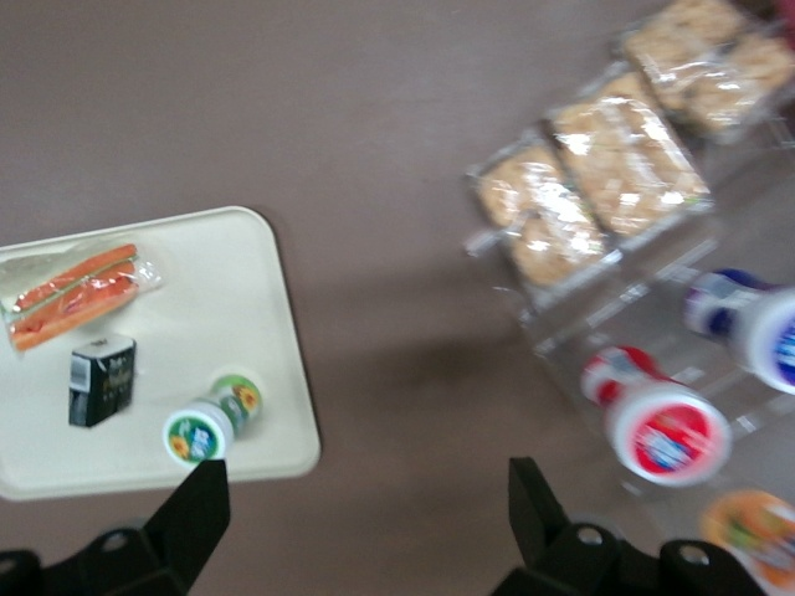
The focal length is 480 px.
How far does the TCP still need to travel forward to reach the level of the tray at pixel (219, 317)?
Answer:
Estimated 30.0 cm.
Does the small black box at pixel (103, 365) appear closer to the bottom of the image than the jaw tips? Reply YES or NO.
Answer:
NO.
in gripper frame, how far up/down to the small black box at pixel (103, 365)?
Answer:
Move the gripper 4.2 cm down.
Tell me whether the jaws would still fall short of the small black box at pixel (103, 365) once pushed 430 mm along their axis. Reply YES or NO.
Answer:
NO
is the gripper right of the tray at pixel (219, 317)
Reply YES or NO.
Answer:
YES
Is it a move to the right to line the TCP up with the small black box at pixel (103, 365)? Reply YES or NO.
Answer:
NO
